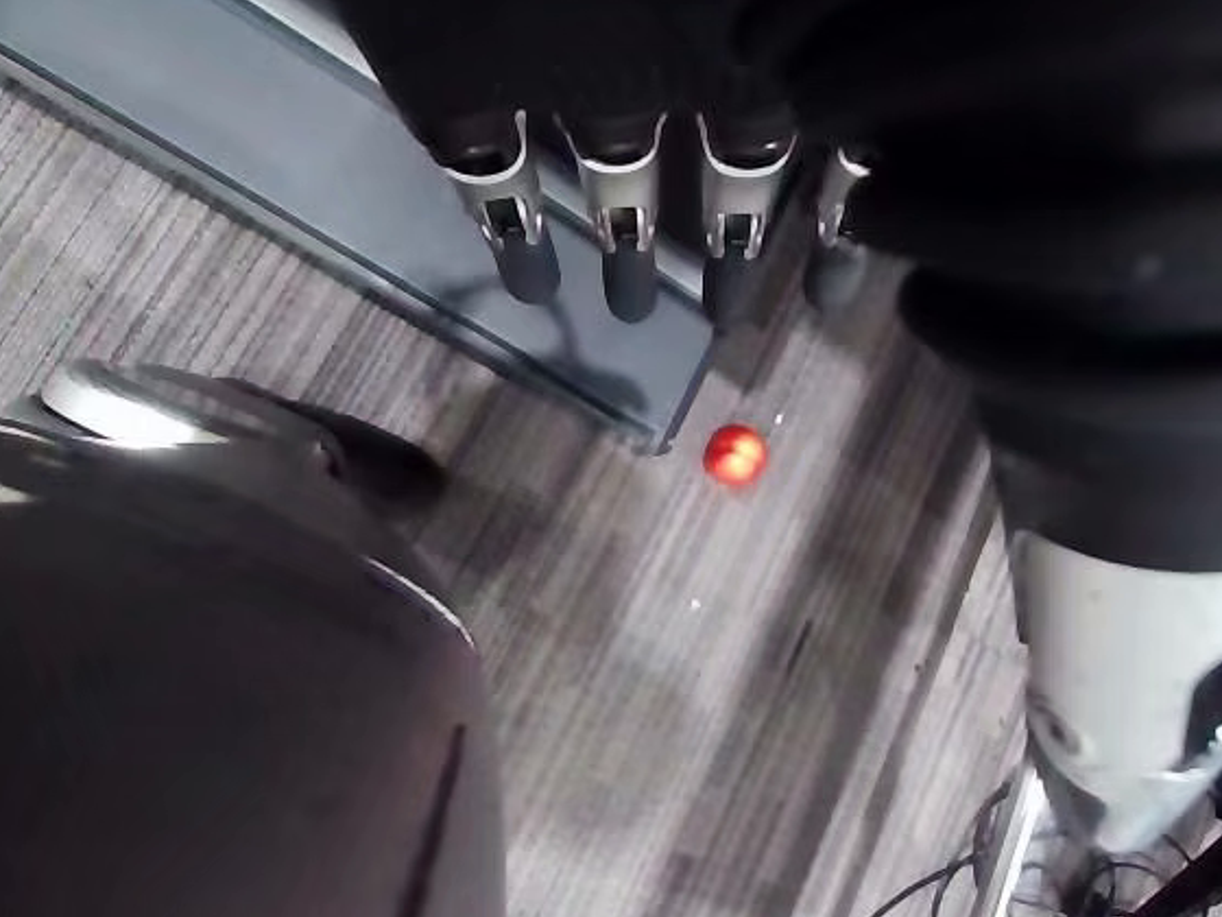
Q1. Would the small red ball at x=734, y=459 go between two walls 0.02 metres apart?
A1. no

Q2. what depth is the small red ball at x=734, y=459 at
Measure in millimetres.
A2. 563 millimetres

